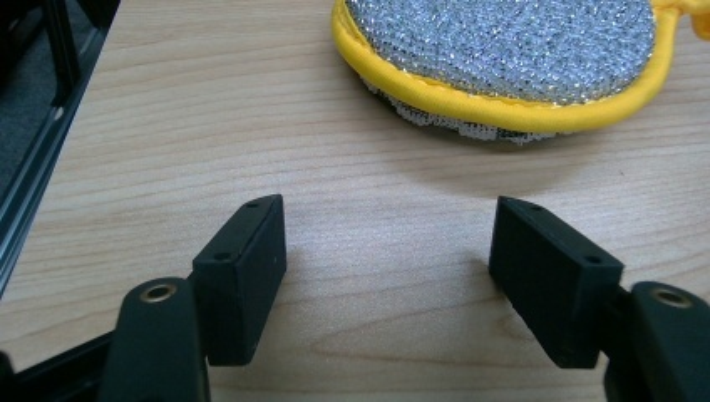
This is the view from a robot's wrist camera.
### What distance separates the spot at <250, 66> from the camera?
~15.3 centimeters

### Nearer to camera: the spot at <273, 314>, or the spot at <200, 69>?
the spot at <273, 314>

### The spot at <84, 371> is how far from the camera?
~6.1 centimeters

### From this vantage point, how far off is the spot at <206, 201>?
~12.1 centimeters

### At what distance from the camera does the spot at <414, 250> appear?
~11.2 centimeters

